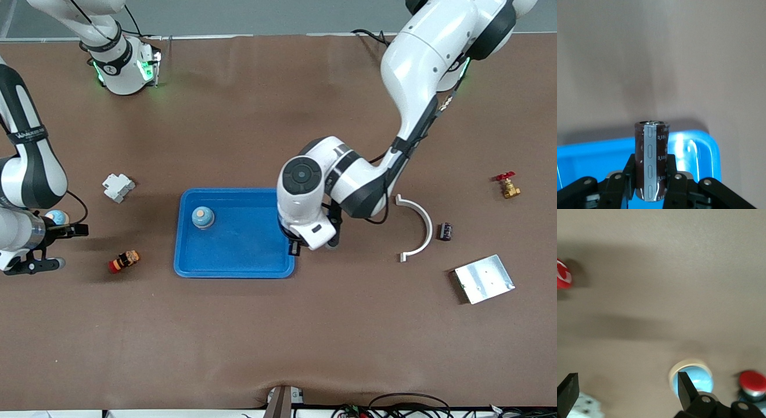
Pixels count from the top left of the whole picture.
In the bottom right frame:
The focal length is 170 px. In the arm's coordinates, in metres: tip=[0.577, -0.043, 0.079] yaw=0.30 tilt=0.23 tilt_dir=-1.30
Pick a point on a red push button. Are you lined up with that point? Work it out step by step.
Red push button: at (753, 383)
Spot straight below the gripper: (631, 334)
Error right in the picture ≈ 0.181 m
Error up in the picture ≈ -0.072 m
Picture right, in the arm's axes = (cos(yaw), sin(yaw)) = (cos(0.30), sin(0.30)) = (0.955, 0.296)
Picture up, in the arm's axes = (-sin(yaw), cos(yaw)) = (-0.296, 0.955)
Move = error right · picture right + error up · picture up = 0.181 · (0.955, 0.296) + (-0.072) · (-0.296, 0.955) = (0.194, -0.015) m
New position = tip + move = (0.577, -0.043) + (0.194, -0.015) = (0.771, -0.058) m
Length of the move = √(0.194² + (-0.015)²) = 0.195 m
Lined up (within 0.02 m)? 0.195 ≥ 0.02, so no
